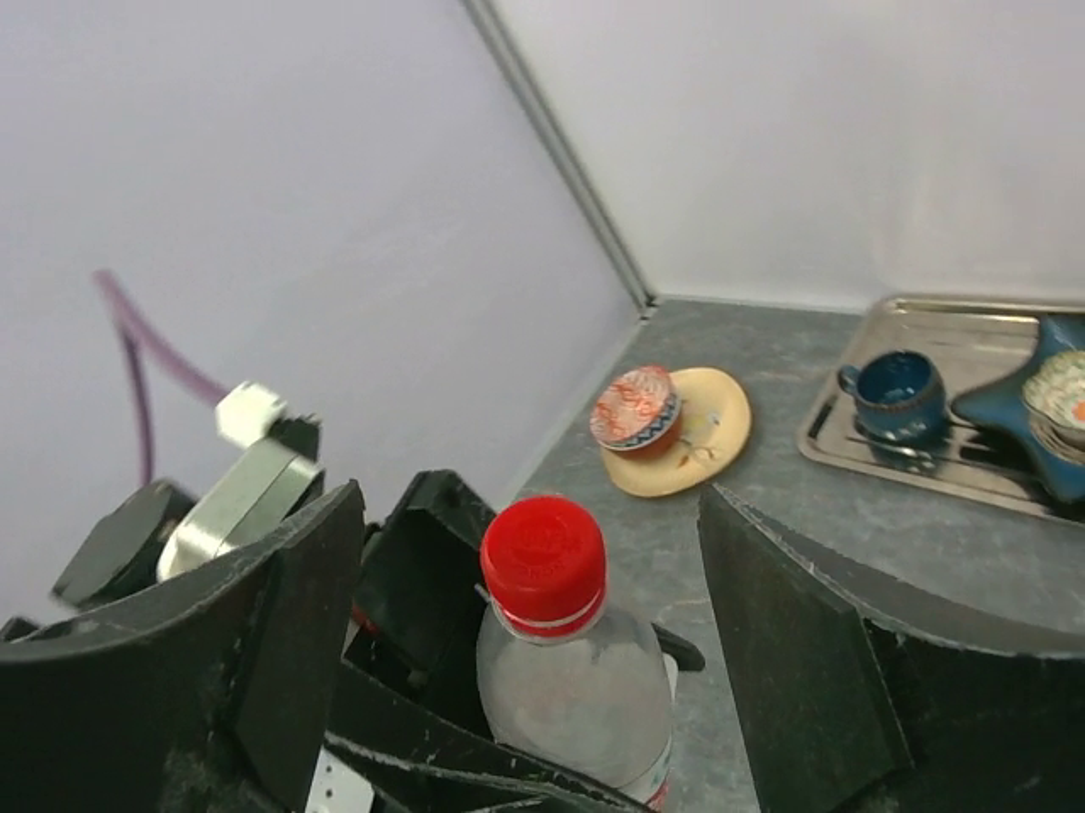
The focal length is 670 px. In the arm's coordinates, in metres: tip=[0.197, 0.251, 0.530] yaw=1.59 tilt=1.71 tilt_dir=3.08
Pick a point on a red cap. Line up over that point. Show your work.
Red cap: pixel (545, 554)
Going straight down, the gripper lands at: (582, 558)
Error right in the image: about -0.009 m
Error up in the image: about 0.001 m
Image right, in the arm's axes = (cos(yaw), sin(yaw)) = (cos(1.59), sin(1.59)) = (-0.019, 1.000)
Image up, in the arm's axes = (-sin(yaw), cos(yaw)) = (-1.000, -0.019)
Move = error right * image right + error up * image up = -0.009 * (-0.019, 1.000) + 0.001 * (-1.000, -0.019) = (-0.001, -0.009) m
New position = tip + move = (0.197, 0.251) + (-0.001, -0.009) = (0.196, 0.242) m
Distance to move = sqrt((-0.001)^2 + (-0.009)^2) = 0.009 m
Already lined up (within 0.02 m)? 0.009 < 0.02, so yes
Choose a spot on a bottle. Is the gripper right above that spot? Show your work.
Bottle: pixel (573, 686)
Going straight down, the gripper lands at: (582, 558)
Error right in the image: about -0.033 m
Error up in the image: about -0.001 m
Image right, in the arm's axes = (cos(yaw), sin(yaw)) = (cos(1.59), sin(1.59)) = (-0.019, 1.000)
Image up, in the arm's axes = (-sin(yaw), cos(yaw)) = (-1.000, -0.019)
Move = error right * image right + error up * image up = -0.033 * (-0.019, 1.000) + (-0.001) * (-1.000, -0.019) = (0.002, -0.033) m
New position = tip + move = (0.197, 0.251) + (0.002, -0.033) = (0.199, 0.218) m
Distance to move = sqrt(0.002^2 + (-0.033)^2) = 0.033 m
Lined up (within 0.02 m)? 0.033 >= 0.02, so no
